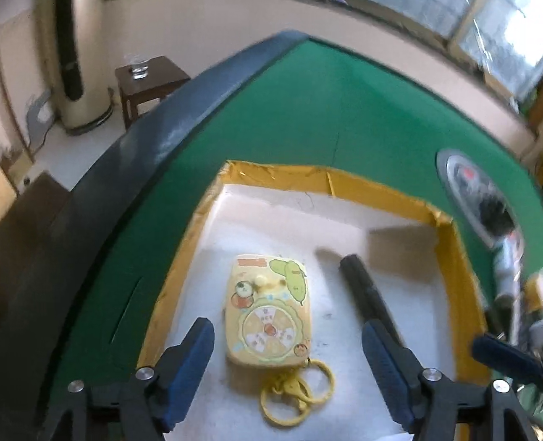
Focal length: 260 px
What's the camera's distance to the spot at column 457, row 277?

15.5 centimetres

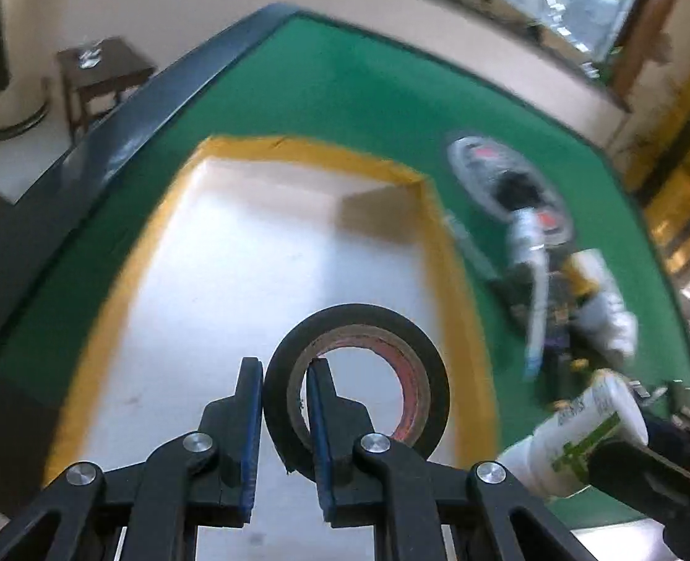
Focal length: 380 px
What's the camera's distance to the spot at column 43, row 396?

14.8 centimetres

